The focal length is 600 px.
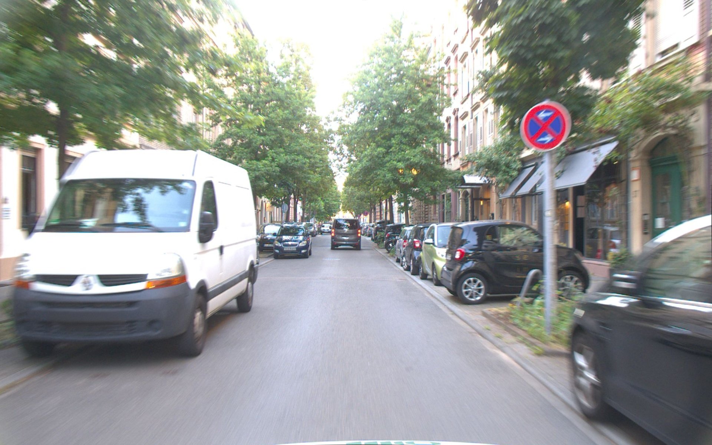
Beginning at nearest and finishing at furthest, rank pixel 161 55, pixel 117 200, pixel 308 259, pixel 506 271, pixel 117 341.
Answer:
pixel 117 341, pixel 117 200, pixel 161 55, pixel 506 271, pixel 308 259

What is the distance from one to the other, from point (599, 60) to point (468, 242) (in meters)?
4.51

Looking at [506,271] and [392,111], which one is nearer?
[506,271]

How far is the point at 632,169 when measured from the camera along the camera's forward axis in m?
14.0

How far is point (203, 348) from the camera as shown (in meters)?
6.95

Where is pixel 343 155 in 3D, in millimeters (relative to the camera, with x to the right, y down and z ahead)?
(-1145, -3800, 37532)

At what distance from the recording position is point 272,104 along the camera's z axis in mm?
28054

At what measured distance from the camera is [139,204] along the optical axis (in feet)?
27.0

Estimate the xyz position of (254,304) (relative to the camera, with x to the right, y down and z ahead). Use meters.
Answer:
(-1.93, 1.47, 10.79)

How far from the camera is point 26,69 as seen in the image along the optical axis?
305 inches

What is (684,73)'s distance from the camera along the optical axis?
11125 mm

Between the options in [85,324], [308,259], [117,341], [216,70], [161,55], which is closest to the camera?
[85,324]

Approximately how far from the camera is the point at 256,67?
10.3m

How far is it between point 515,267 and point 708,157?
4021mm

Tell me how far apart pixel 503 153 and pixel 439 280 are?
9.88 metres

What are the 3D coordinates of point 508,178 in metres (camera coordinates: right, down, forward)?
(5.47, -1.45, 22.40)

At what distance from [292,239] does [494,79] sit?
1972cm

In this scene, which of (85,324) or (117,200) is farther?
(117,200)

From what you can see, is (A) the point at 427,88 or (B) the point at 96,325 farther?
(A) the point at 427,88

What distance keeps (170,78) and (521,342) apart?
638cm

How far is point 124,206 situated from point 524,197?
1742cm

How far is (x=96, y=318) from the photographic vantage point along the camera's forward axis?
19.6 feet

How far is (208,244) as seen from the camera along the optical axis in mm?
7197
